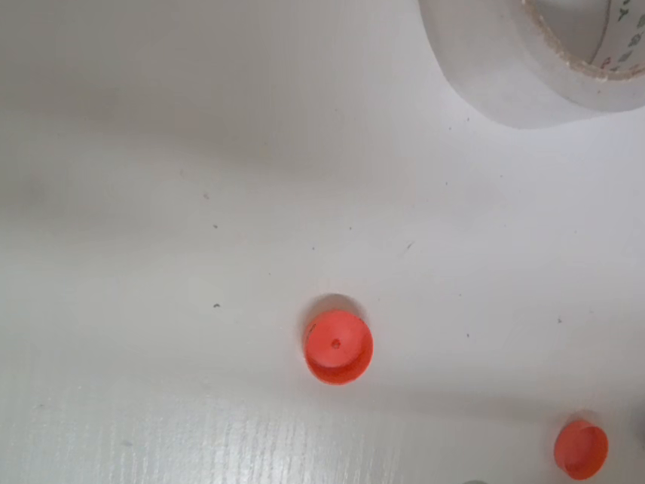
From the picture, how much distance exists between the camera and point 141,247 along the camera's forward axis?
177 millimetres

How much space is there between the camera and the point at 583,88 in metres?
0.156

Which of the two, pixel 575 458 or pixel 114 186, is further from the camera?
pixel 575 458

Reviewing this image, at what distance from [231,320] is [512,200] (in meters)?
0.120

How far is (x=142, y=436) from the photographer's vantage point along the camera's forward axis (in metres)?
0.180

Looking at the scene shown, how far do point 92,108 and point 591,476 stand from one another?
249mm

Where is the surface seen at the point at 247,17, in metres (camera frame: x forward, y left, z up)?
(0.180, 0.022, 0.066)

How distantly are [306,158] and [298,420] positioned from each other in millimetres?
92

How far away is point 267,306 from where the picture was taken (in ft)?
0.611

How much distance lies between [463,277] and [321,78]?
8.9 cm

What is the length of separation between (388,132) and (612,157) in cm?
10.4

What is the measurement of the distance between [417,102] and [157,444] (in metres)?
0.150

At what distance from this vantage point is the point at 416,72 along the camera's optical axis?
0.633 feet

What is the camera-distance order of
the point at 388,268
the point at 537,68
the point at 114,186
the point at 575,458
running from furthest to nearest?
1. the point at 575,458
2. the point at 388,268
3. the point at 114,186
4. the point at 537,68

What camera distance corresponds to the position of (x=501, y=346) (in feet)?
0.681

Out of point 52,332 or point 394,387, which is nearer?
point 52,332

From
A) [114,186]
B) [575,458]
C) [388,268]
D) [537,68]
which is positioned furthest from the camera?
[575,458]

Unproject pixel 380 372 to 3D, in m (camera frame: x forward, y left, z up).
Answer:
(0.197, -0.024, -0.050)

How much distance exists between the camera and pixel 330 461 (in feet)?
0.640

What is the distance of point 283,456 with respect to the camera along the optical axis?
191 mm

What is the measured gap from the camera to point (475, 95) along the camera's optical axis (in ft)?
0.623

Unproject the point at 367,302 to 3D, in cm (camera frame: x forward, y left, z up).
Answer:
(19.4, -1.8, -2.3)

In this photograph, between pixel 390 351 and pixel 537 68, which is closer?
pixel 537 68
